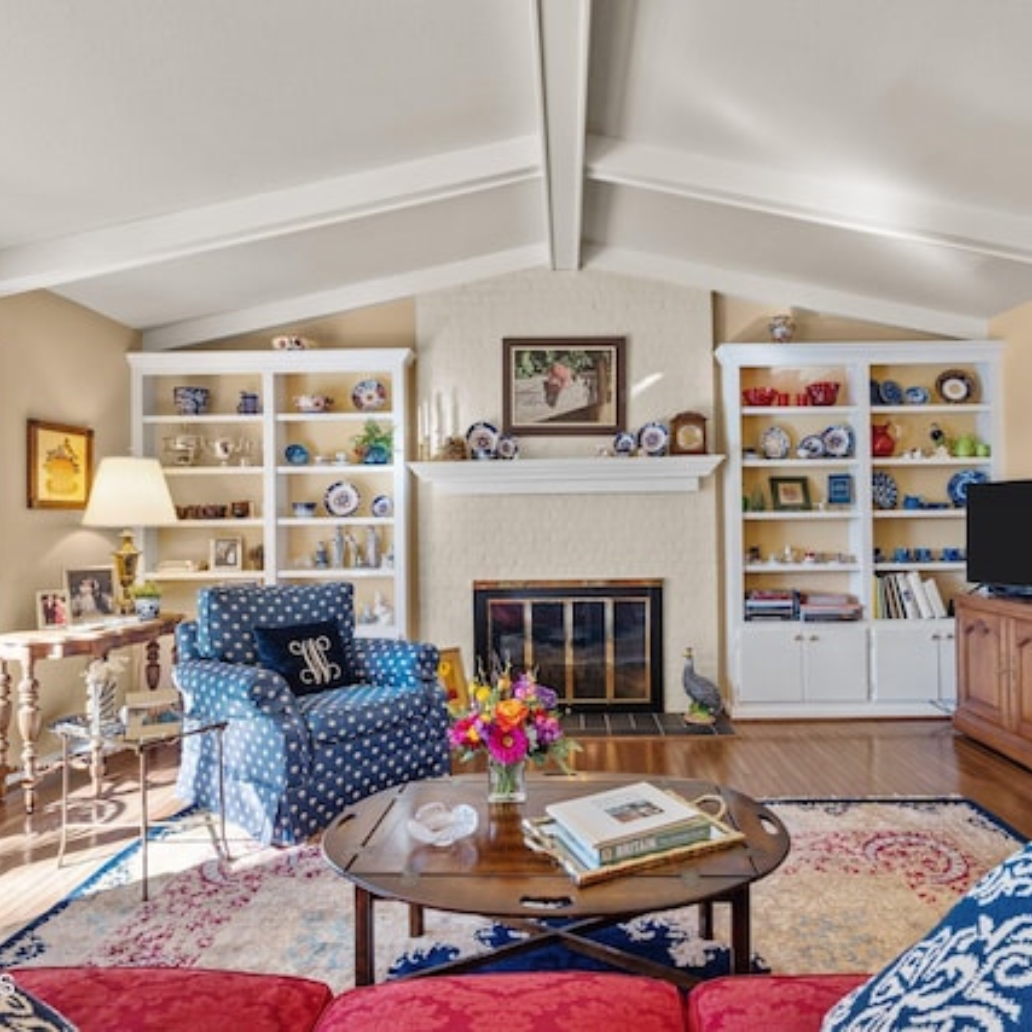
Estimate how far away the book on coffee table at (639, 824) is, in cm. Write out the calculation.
Edge pixels: (563, 842), (699, 807)
Actual span ~ 33.4 cm
Span in pixels = sqrt((699 - 563)**2 + (842 - 807)**2) = 140 px
Focal length ~ 750 px
Distance from the camera = focal length * actual span / span in pixels = 750 * 33.4 / 140 = 178.9 cm
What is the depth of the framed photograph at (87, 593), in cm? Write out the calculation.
Edge pixels: (90, 566), (90, 620)
Actual span ~ 28.2 cm
Span in pixels = 620 - 566 = 54 px
Distance from the camera = focal length * actual span / span in pixels = 750 * 28.2 / 54 = 391.7 cm
